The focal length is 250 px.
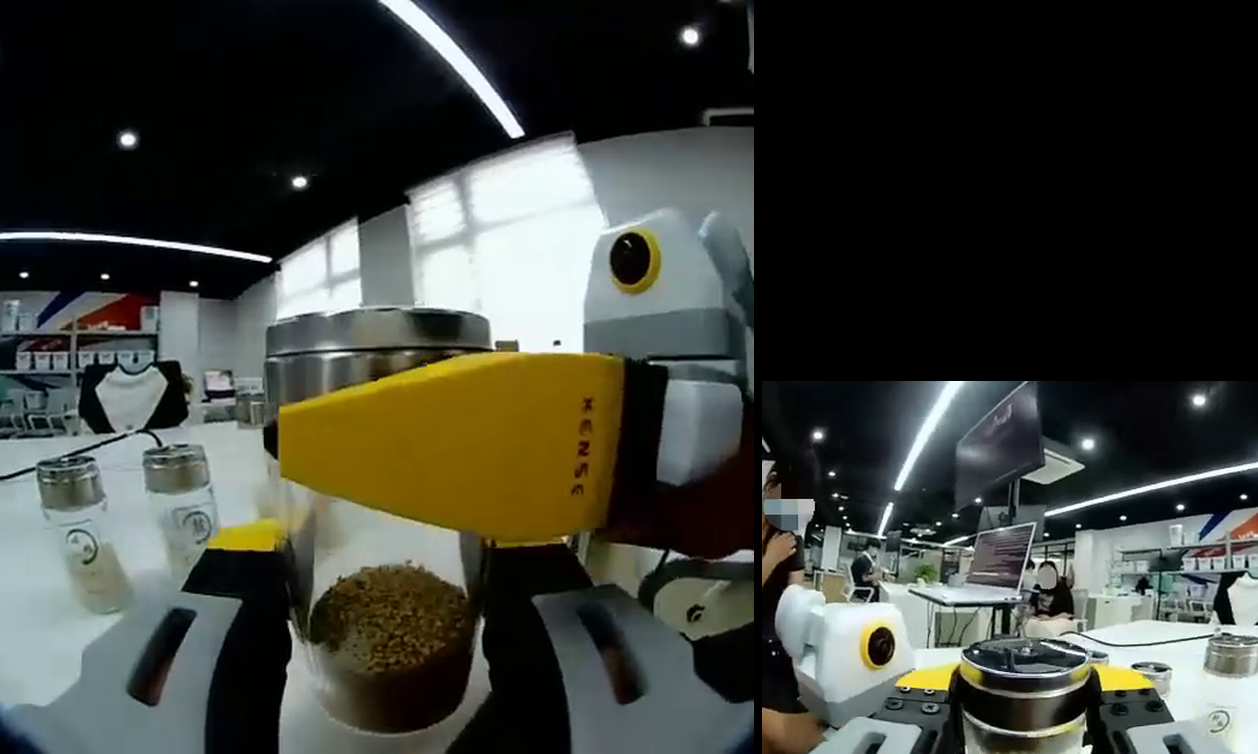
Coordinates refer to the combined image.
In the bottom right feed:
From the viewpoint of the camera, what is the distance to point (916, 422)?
278.6cm

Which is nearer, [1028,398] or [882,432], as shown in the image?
[1028,398]

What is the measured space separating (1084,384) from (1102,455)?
1.44 meters

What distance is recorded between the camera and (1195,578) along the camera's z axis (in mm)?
3988

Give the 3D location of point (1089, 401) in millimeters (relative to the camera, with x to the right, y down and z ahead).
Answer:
(852, -1809, 2259)

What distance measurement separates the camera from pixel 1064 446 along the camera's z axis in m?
2.97

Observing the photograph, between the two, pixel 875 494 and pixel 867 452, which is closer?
pixel 867 452

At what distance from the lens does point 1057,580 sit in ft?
8.11

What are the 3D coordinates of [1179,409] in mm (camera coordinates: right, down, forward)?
(1909, -1781, 1983)

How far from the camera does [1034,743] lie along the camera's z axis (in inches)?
2.95

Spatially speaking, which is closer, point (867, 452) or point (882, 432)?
point (882, 432)

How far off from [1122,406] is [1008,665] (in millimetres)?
3073

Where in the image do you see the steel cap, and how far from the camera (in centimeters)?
(1024,679), 7.7 centimeters

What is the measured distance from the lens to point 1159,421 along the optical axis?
2296 millimetres

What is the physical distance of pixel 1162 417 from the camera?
2.22 metres

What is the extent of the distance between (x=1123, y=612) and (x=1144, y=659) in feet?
10.22

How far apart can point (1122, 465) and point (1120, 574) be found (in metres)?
2.62

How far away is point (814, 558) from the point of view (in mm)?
4937
